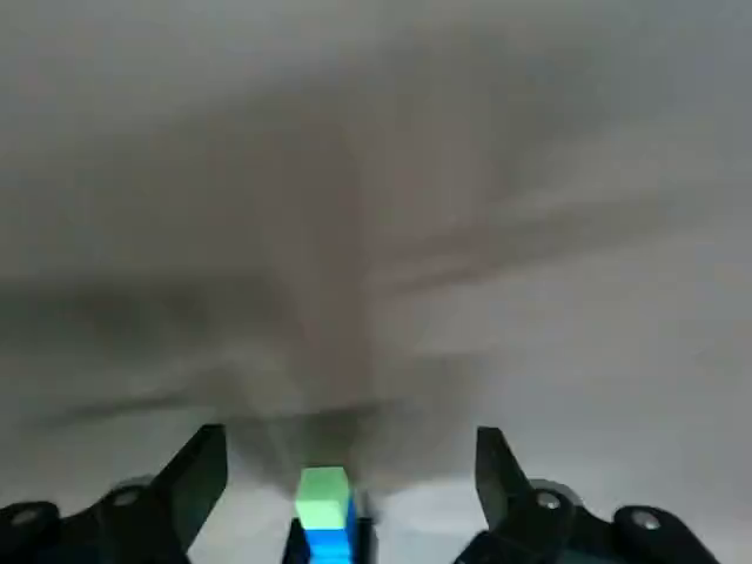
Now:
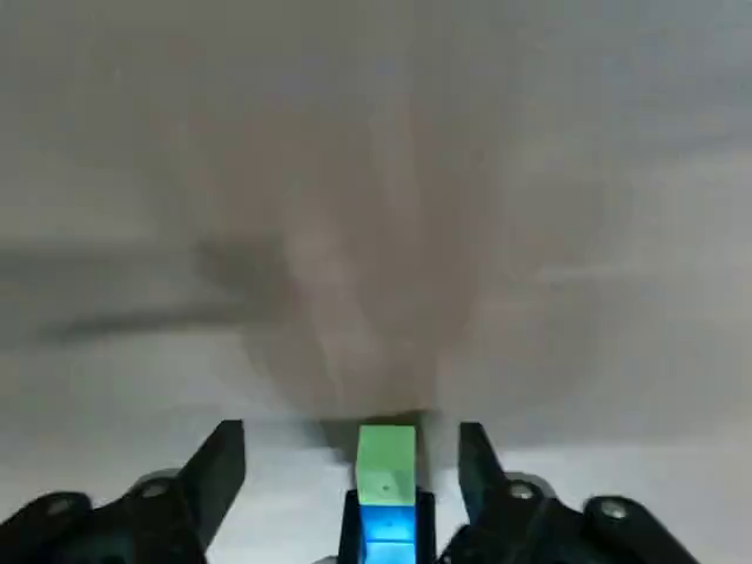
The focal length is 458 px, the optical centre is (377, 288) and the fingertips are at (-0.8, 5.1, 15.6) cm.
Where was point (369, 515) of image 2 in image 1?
[312, 537]
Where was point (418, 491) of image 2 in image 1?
[354, 518]
